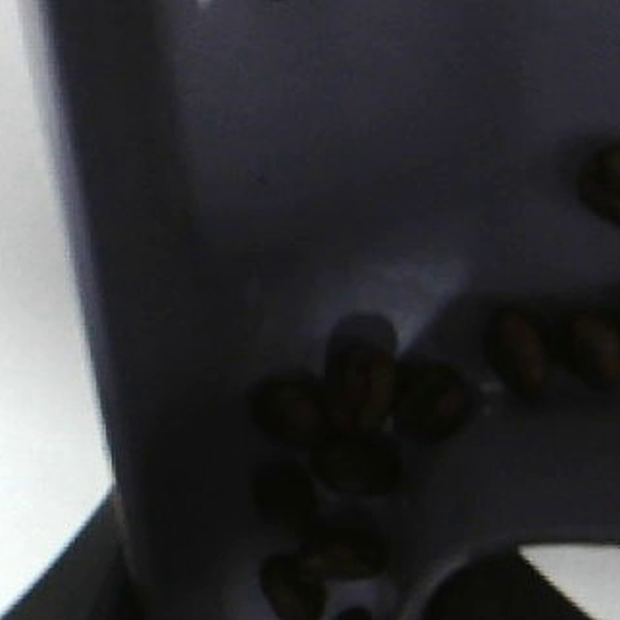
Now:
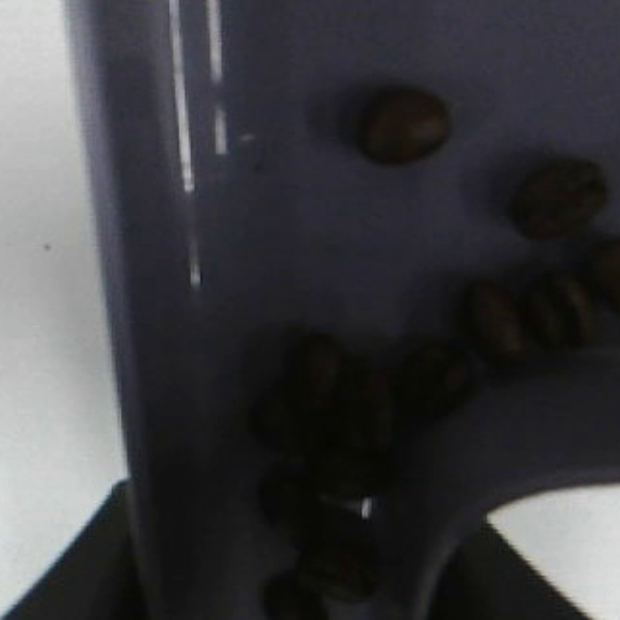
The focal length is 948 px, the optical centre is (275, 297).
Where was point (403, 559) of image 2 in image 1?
on the gripper
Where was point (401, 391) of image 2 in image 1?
moved
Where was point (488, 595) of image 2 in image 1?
on the gripper
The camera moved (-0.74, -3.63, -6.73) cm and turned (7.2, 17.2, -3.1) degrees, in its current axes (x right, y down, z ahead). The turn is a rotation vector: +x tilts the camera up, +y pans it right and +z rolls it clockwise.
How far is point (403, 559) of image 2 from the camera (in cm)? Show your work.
In image 1: it moves with the camera, so can't triangulate
Depth ~ 11.5 cm
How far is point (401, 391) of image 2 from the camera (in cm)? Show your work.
In image 1: it moved, so can't triangulate
Depth ~ 12.2 cm
